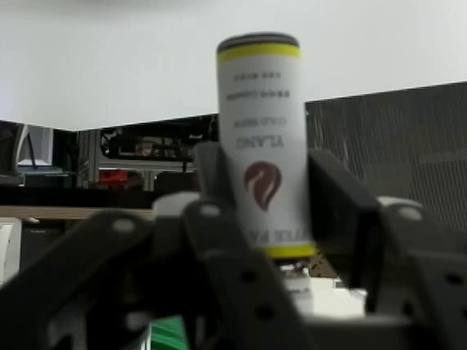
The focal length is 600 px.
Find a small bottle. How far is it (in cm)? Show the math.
Position in the image: (261, 99)
Edges: (223, 151), (307, 144)
Apparent size = √((307 - 223)² + (151 - 144)²) = 84 px
Physical size ≈ 2.2 cm
Depth = focal length · physical size / apparent size = 600 · 2.2 / 84 = 15.7 cm
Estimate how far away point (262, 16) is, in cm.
22.3
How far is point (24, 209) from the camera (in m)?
1.192
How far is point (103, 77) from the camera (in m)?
0.319
